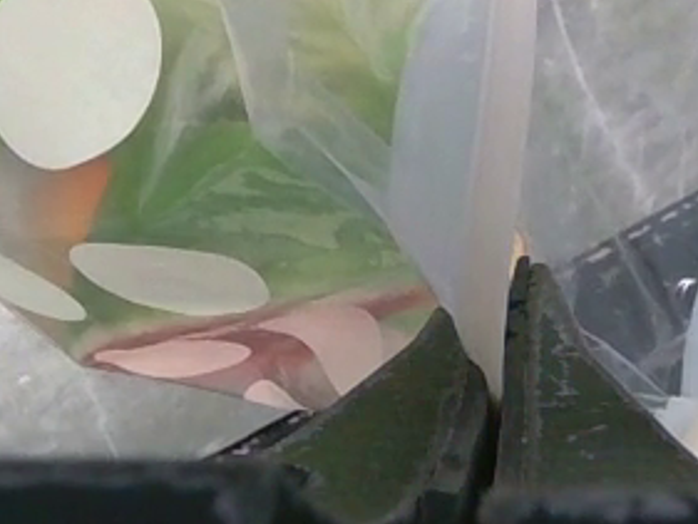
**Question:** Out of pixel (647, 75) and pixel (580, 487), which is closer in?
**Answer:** pixel (580, 487)

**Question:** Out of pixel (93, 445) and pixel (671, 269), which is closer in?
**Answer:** pixel (93, 445)

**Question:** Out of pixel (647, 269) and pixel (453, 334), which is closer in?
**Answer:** pixel (453, 334)

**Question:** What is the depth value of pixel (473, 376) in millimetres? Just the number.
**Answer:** 102

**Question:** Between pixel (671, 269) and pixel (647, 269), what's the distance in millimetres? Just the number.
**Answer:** 12

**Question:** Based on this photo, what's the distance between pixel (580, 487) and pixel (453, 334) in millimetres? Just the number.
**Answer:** 40

